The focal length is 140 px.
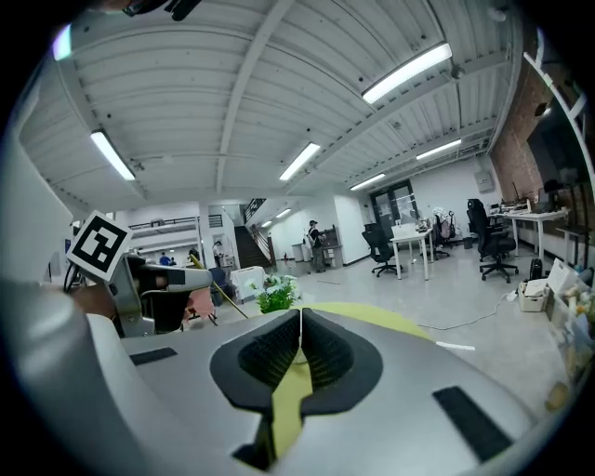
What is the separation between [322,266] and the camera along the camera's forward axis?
4.810 metres

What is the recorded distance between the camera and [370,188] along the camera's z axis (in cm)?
527.2

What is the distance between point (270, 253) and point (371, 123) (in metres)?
4.789

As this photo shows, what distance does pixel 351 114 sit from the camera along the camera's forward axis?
1.985m

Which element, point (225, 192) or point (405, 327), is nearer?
point (405, 327)

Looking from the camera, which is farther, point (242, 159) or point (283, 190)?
point (283, 190)

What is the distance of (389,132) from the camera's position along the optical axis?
2482mm

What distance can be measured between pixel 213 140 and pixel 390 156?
15.465 ft

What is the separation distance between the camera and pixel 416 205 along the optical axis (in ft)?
14.345

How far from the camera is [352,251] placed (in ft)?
15.818

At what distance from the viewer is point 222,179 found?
3.365 metres

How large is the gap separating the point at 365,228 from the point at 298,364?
294.4cm

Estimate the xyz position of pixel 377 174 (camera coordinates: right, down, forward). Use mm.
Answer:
(2582, -2151, 4087)

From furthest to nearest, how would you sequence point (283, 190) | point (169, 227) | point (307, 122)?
1. point (283, 190)
2. point (169, 227)
3. point (307, 122)

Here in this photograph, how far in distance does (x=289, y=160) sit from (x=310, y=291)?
3227 millimetres

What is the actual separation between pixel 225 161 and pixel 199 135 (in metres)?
0.903

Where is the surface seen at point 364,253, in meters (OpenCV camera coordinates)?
(2.481, 0.548, 5.095)

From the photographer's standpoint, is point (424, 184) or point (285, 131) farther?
point (424, 184)

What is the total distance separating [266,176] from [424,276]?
14.667 ft

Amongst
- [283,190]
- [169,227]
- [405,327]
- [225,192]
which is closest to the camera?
[405,327]

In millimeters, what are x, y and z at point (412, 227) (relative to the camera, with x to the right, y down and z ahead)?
(2095, -220, 2219)

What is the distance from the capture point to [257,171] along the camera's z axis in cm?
342.1

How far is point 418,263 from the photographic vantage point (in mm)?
2839
